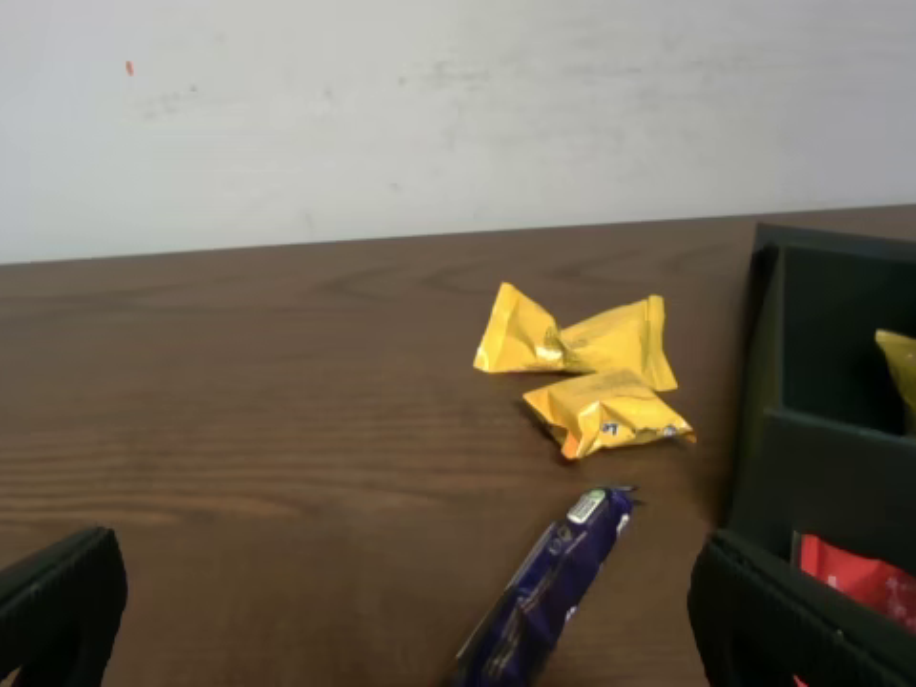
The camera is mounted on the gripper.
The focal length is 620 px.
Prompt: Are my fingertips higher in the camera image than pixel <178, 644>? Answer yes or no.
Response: Yes.

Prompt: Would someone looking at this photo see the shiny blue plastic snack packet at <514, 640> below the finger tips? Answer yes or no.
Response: Yes.

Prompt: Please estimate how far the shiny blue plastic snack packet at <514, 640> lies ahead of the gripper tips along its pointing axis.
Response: 78 millimeters forward.

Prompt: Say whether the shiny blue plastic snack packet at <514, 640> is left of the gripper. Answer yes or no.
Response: No

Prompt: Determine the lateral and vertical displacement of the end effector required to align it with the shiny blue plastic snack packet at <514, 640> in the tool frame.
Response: 41 millimeters right and 116 millimeters down.

